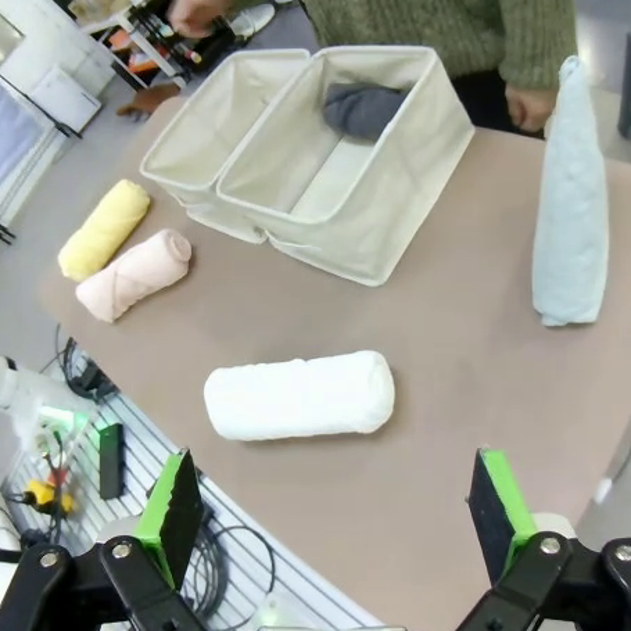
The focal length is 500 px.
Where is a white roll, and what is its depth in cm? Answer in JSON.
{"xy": [333, 394], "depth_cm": 50.9}
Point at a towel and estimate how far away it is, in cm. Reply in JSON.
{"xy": [149, 266], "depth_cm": 77.3}
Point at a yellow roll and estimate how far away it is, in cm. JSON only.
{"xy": [121, 210], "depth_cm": 90.0}
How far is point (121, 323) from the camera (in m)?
0.85
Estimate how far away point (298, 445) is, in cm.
58.8
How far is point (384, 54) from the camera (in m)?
0.61
